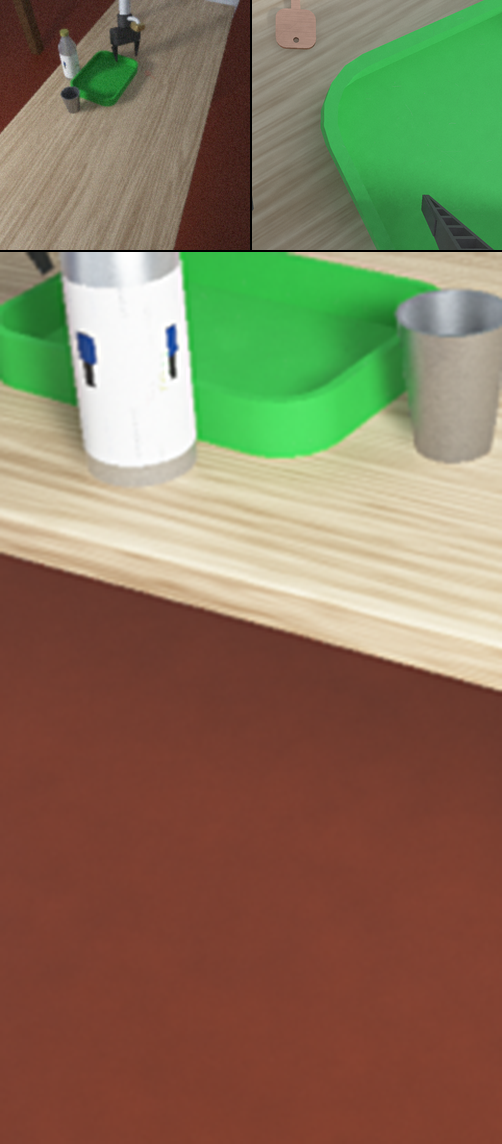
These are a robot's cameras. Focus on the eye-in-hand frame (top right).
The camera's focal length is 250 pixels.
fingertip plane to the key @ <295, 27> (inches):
1.8
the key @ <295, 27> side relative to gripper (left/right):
left
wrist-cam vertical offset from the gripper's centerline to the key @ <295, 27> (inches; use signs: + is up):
4.2
